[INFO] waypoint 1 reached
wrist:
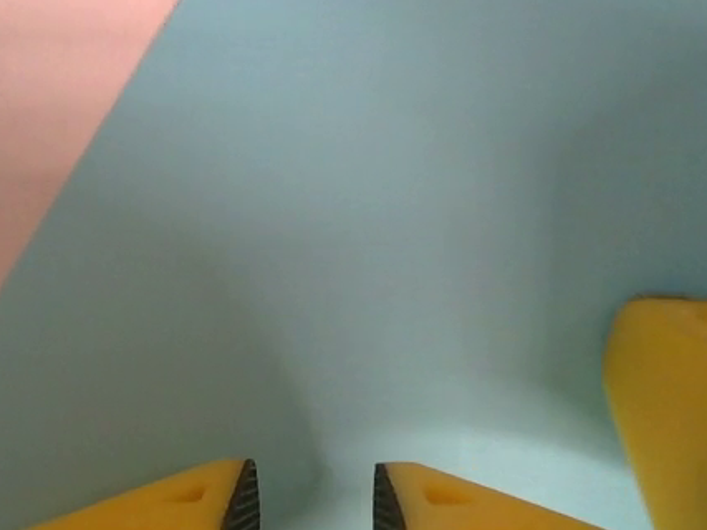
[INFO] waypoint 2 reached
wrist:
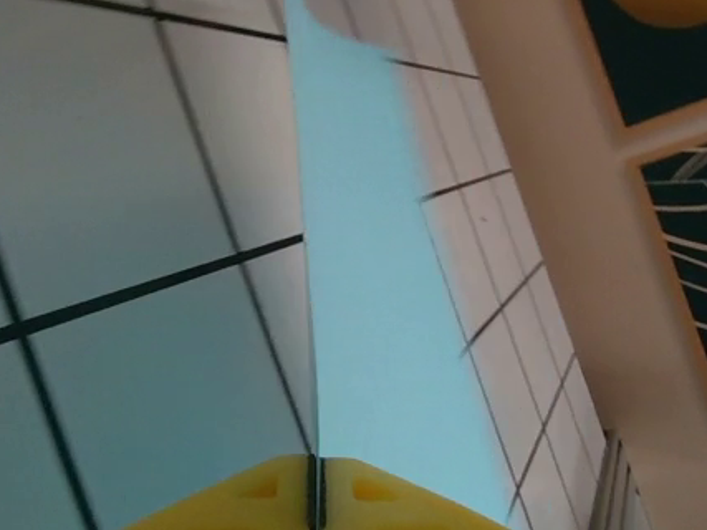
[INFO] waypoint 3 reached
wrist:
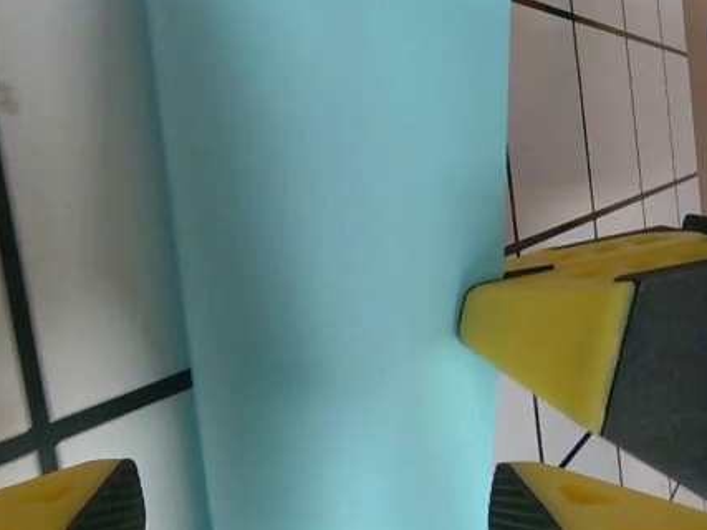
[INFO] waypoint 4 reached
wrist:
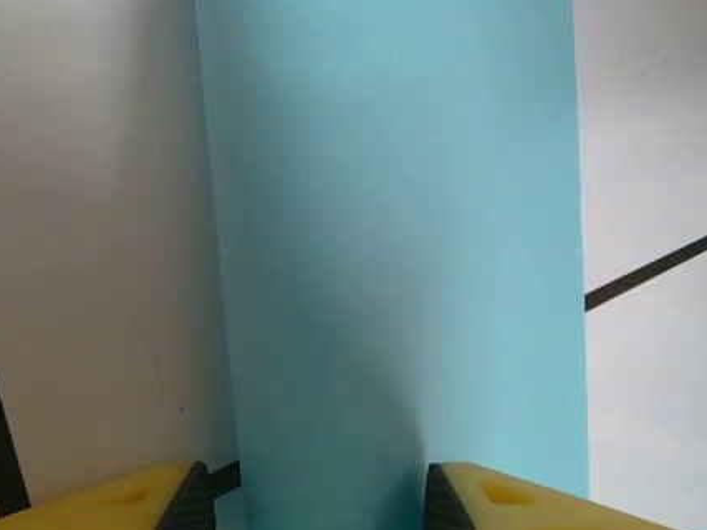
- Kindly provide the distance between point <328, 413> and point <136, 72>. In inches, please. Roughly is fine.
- ~2 inches
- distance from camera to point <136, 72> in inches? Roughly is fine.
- ~3 inches
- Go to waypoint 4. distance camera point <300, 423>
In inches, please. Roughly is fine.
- ~4 inches
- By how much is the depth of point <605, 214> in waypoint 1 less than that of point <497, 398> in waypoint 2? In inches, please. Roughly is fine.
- 12 inches
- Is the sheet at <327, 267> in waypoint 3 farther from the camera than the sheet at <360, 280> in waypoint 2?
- no
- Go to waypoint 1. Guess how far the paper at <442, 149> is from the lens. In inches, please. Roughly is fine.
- ~5 inches
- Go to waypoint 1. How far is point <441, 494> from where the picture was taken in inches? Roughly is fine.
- ~3 inches
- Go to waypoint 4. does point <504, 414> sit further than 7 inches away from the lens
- no
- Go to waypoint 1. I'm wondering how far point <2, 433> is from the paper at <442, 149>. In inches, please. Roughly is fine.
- ~3 inches
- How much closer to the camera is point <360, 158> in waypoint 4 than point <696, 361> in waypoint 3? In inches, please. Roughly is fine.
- 2 inches
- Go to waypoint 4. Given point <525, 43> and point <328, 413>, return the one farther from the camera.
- point <525, 43>
